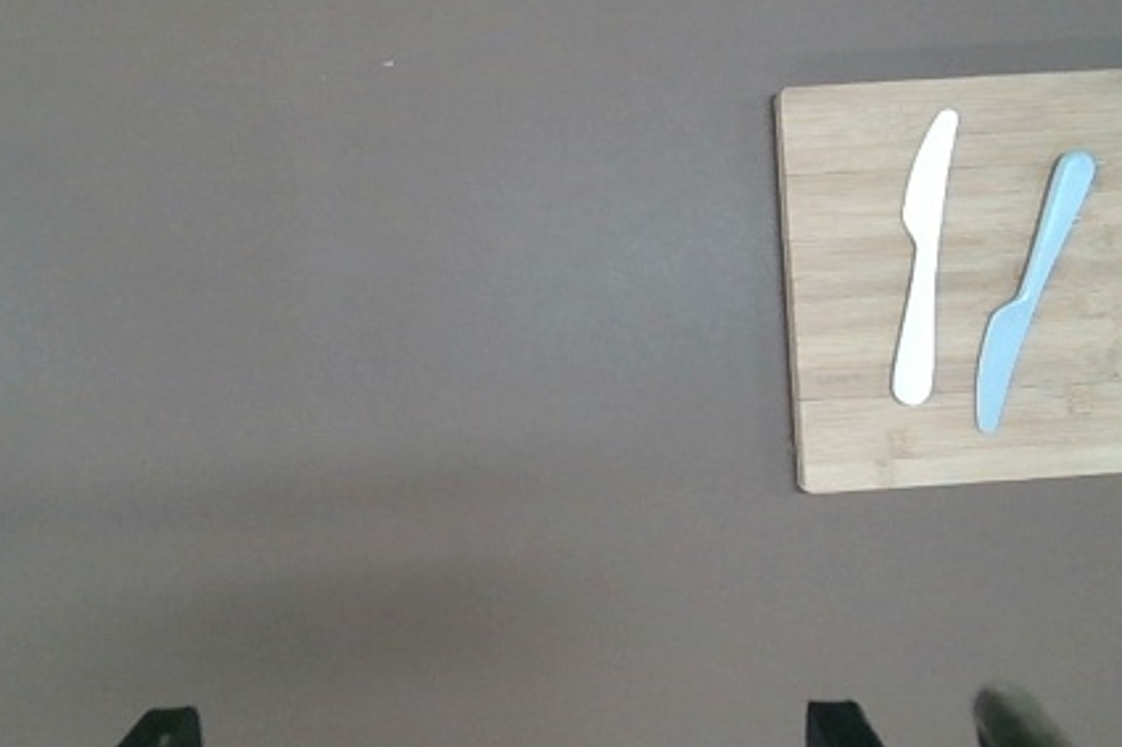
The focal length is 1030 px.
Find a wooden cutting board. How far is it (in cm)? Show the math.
Location: (1120, 389)
Opposite edges: (1050, 75), (1073, 473)
Size in the image = sqrt((1073 - 1050)**2 + (473 - 75)**2) = 399 px
True size ~ 23.5 cm
Depth = focal length * true size / size in the image = 1030 * 23.5 / 399 = 60.7 cm
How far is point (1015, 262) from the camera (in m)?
0.597
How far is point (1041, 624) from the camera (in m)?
0.609
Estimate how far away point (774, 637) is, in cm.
60.6
